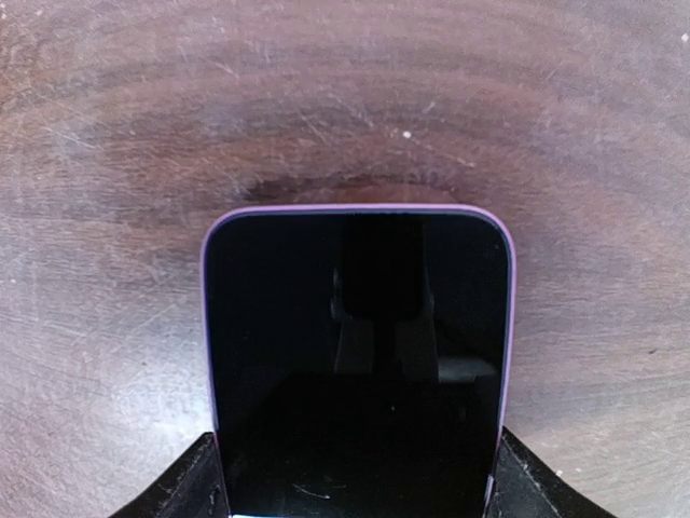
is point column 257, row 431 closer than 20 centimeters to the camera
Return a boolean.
true
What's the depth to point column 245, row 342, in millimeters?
The camera is 82 millimeters from point column 245, row 342.
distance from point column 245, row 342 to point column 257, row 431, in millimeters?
It's about 24 millimeters.
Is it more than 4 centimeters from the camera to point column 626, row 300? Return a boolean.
true
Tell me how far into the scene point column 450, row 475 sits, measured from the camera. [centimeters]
Point column 450, row 475 sits about 8.1 centimeters away.
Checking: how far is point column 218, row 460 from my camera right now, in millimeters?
I'd estimate 78 millimeters.
